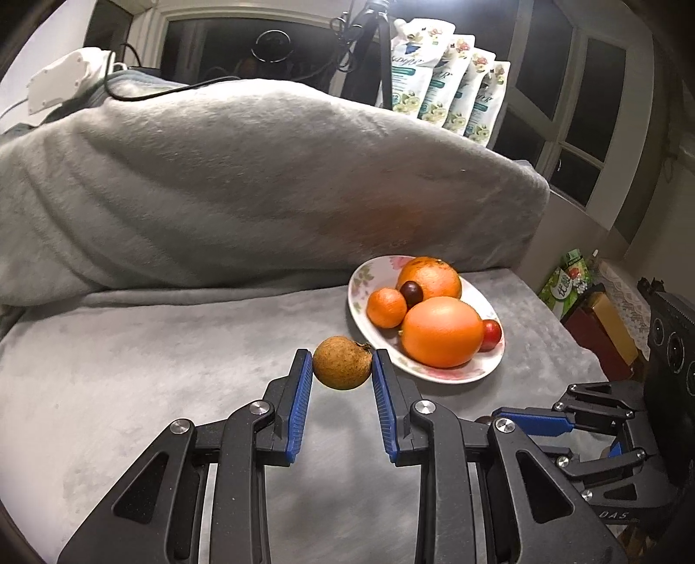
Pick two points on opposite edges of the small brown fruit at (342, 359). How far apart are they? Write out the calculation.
Actual size ≈ 2.6 cm
Edge pixels: (333, 388), (350, 339)
Apparent size = √((350 − 333)² + (388 − 339)²) = 52 px
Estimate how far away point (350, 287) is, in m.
0.256
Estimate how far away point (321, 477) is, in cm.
14.5
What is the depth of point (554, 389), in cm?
23.1
